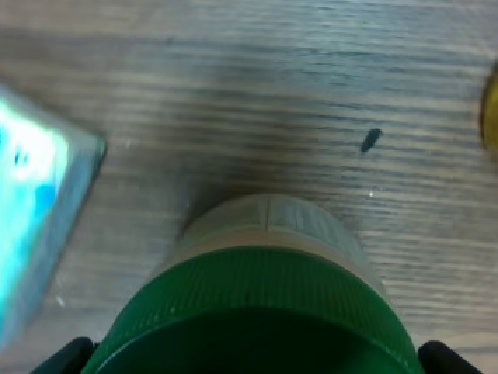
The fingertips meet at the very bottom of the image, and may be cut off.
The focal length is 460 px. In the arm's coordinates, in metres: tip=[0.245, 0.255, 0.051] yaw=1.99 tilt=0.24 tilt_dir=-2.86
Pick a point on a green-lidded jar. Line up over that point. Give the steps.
Green-lidded jar: pixel (253, 360)
Where the gripper would land: (264, 269)
Error right in the picture ≈ -0.003 m
Error up in the picture ≈ 0.018 m (as if seen from straight overhead; perspective puts the point's pixel below the landing spot)
Picture right, in the arm's axes = (cos(yaw), sin(yaw)) = (cos(1.99), sin(1.99)) = (-0.407, 0.913)
Picture up, in the arm's axes = (-sin(yaw), cos(yaw)) = (-0.913, -0.407)
Move = error right × picture right + error up × picture up = -0.003 × (-0.407, 0.913) + 0.018 × (-0.913, -0.407) = (-0.015, -0.010) m
Goal = tip + move = (0.245, 0.255) + (-0.015, -0.010) = (0.230, 0.245) m
Distance to move = √((-0.015)² + (-0.010)²) = 0.018 m
Lined up already (within 0.02 m)? 0.018 < 0.02, so yes
